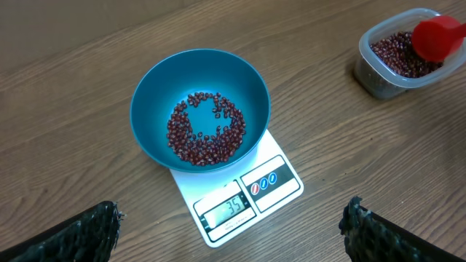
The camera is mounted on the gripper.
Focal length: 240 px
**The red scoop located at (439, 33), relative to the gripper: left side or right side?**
Right

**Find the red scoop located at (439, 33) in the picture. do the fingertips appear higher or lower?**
Lower

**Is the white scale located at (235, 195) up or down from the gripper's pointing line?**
Down

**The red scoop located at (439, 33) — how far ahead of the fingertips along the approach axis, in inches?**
Approx. 11in

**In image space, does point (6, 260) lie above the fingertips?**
No

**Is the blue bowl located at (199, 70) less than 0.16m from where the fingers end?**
No

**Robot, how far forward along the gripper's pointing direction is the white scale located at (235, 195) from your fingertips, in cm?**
Approx. 18cm

